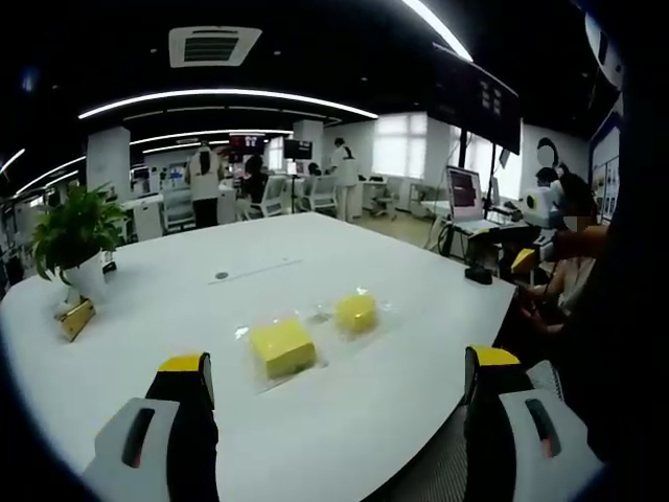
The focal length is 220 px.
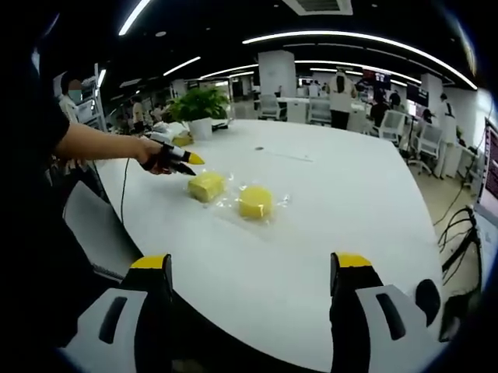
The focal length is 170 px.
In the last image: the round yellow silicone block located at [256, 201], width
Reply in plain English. Width-wise, the round yellow silicone block located at [256, 201] comes in at 0.074 m.
